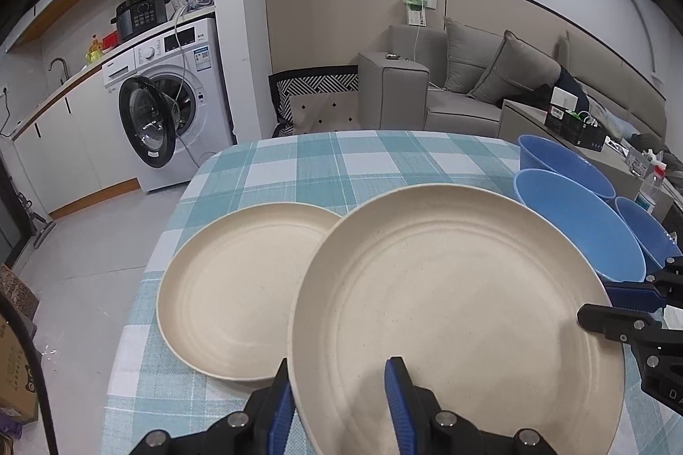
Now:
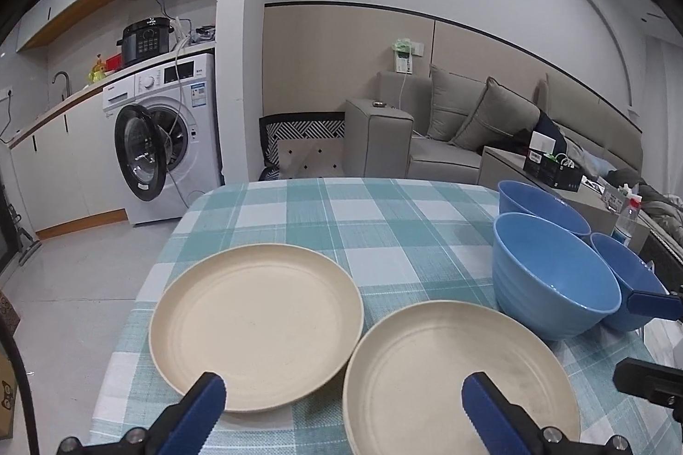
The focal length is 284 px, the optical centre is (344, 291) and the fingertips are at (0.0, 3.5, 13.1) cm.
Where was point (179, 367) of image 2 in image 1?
[188, 336]
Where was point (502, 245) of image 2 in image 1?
[522, 202]
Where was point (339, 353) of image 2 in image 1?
[353, 314]
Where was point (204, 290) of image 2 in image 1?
[212, 255]
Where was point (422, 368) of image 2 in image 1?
[443, 330]
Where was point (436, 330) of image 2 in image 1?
[458, 289]
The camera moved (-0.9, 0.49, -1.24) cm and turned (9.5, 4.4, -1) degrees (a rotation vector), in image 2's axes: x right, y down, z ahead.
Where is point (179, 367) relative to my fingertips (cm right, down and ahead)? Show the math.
Same point in image 1: (188, 336)
Lens distortion: too large to triangulate
Estimated depth ≈ 20.8 cm
Right of the camera ≈ -14.2 cm
Down from the camera ≈ 6.5 cm
From the fingertips = (right, down, depth) − fingertips = (-14.2, 6.5, 20.8) − (0.0, 3.5, 13.1) = (-14.2, 3.0, 7.7) cm
Would closing now pinch that exact spot? no
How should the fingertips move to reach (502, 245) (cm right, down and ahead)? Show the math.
Same point in image 1: (522, 202)
Lens distortion: too large to triangulate
Estimated depth ≈ 22.5 cm
Right of the camera ≈ 14.3 cm
Down from the camera ≈ -4.1 cm
From the fingertips = (right, down, depth) − fingertips = (14.3, -4.1, 22.5) − (0.0, 3.5, 13.1) = (14.3, -7.6, 9.4) cm
Would closing now pinch that exact spot? no
